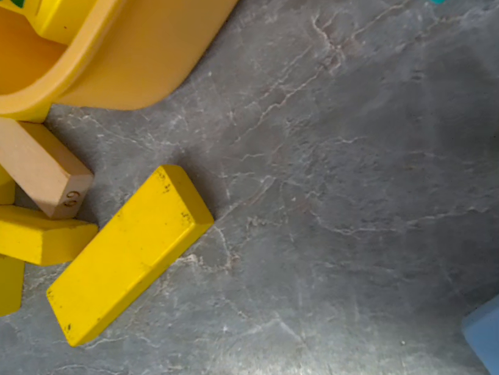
Prompt: need width of the yellow block at column 163, row 218
Reply in plain English.
Response: That'd be about 3.2 centimetres.

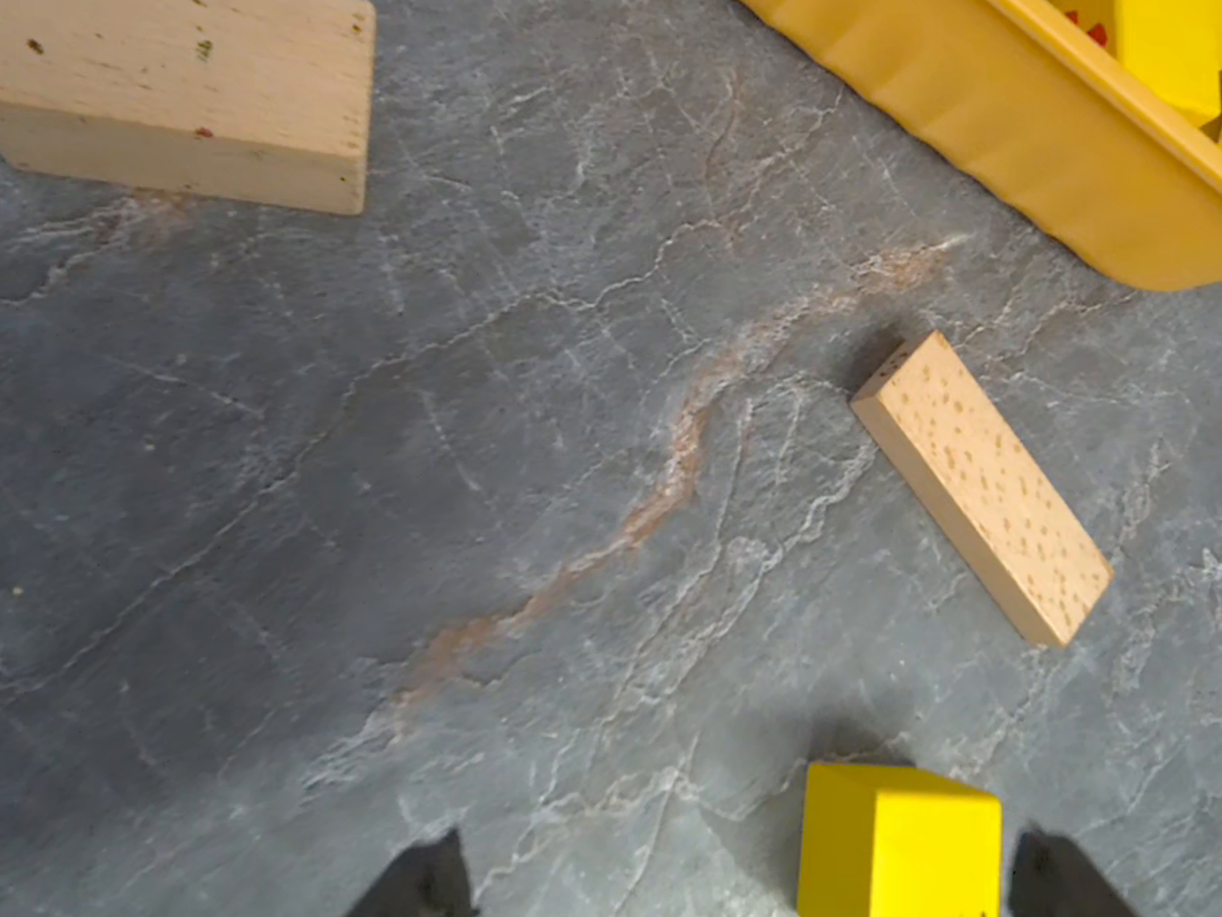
Prompt: need width of the chunkier tan block at column 936, row 424
Reply in plain English.
Response: That'd be about 2.8 centimetres.

